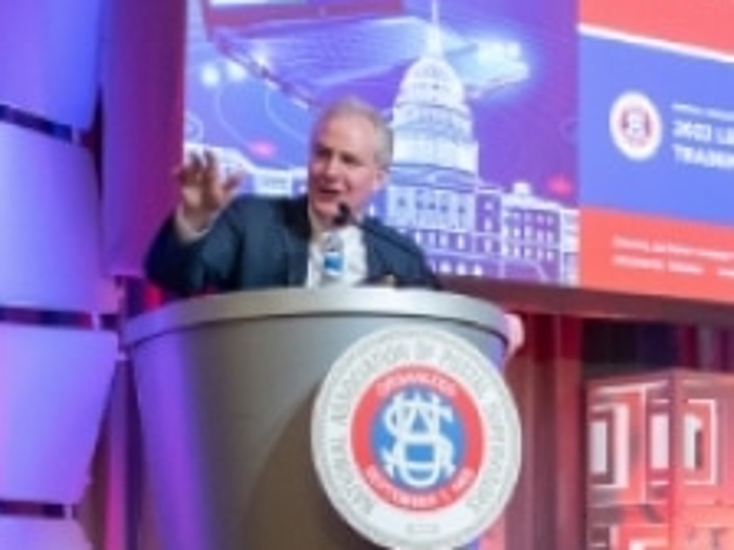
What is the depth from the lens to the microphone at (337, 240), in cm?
283.4
